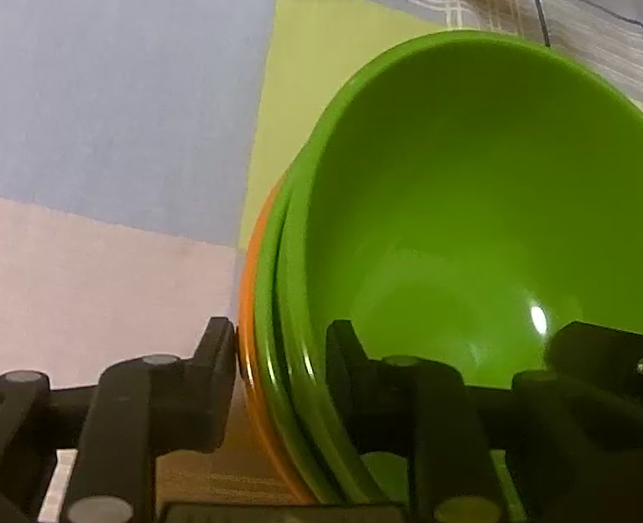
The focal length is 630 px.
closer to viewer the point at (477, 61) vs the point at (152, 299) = The point at (477, 61)
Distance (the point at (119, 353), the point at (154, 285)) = 1 inch
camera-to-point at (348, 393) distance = 4 inches
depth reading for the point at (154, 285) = 9 inches
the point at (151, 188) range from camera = 9 inches
